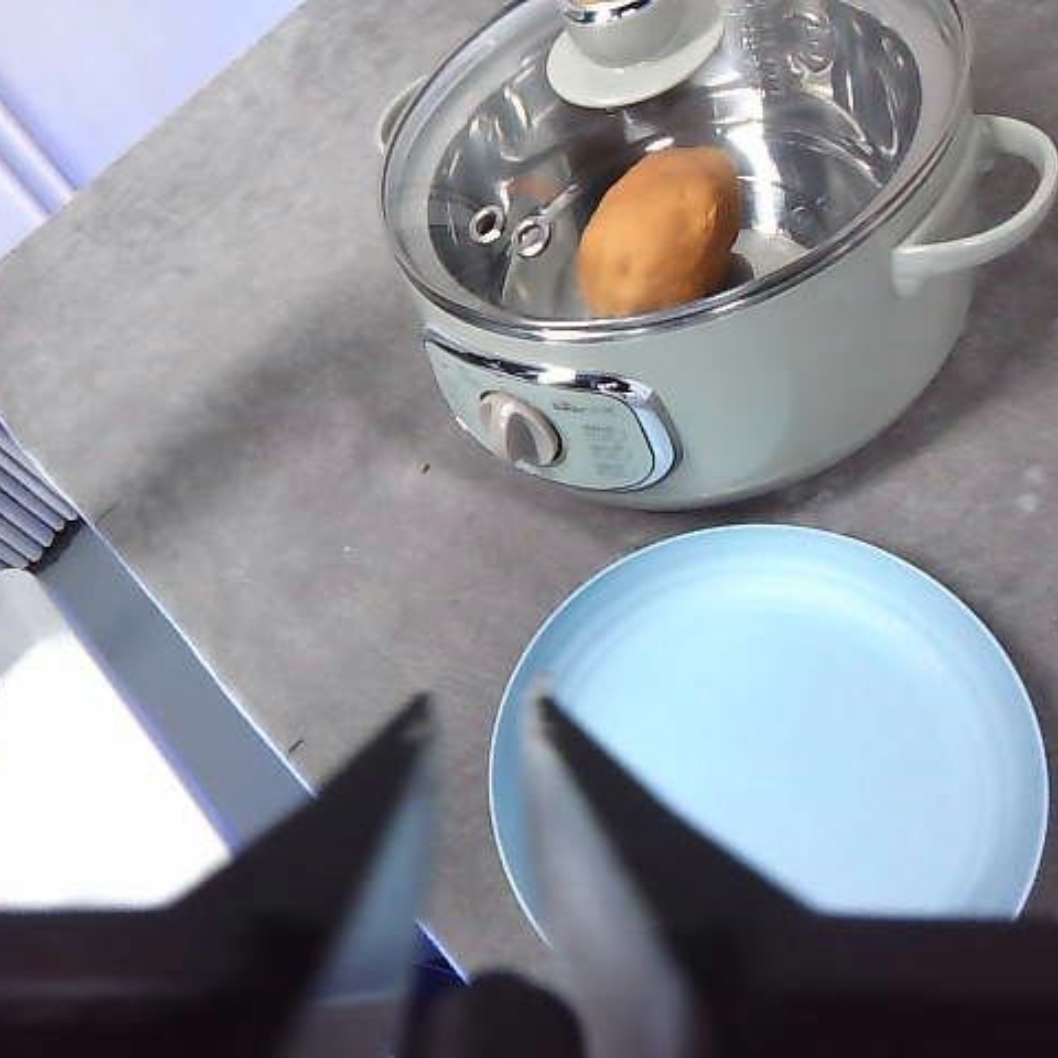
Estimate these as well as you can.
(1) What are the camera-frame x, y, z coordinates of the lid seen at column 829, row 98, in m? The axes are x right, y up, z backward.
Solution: (0.158, 0.195, -0.455)
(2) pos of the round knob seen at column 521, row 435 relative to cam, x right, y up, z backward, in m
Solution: (0.016, 0.037, -0.408)
